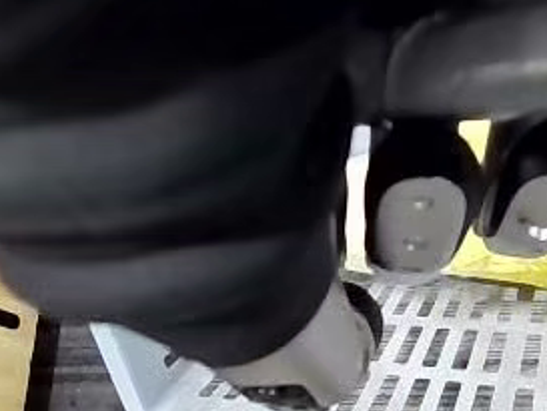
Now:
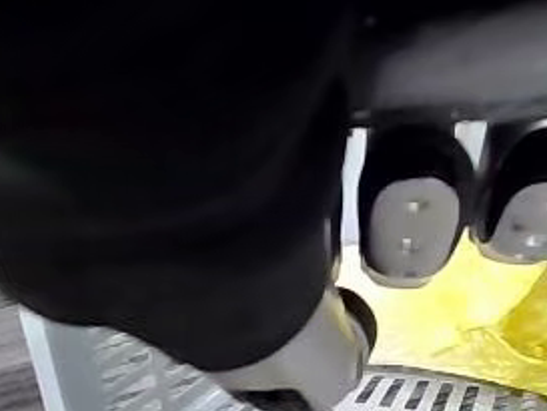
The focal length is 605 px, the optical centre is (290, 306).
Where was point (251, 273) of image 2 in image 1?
on the gripper
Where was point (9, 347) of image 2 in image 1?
hidden
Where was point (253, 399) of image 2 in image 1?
on the gripper
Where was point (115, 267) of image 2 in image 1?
on the gripper
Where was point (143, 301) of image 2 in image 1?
on the gripper
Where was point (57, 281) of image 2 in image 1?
on the gripper
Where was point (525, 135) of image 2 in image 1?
on the gripper
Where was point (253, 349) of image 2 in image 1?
on the gripper
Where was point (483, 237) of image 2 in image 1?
on the gripper
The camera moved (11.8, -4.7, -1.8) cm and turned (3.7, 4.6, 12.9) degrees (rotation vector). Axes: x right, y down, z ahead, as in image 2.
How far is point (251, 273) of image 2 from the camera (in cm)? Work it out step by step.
Same point in image 1: it moves with the camera, so can't triangulate
Estimated depth ≈ 6.9 cm
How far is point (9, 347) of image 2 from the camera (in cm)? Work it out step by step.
Same point in image 1: hidden, so can't triangulate
Estimated depth ≈ 73.5 cm
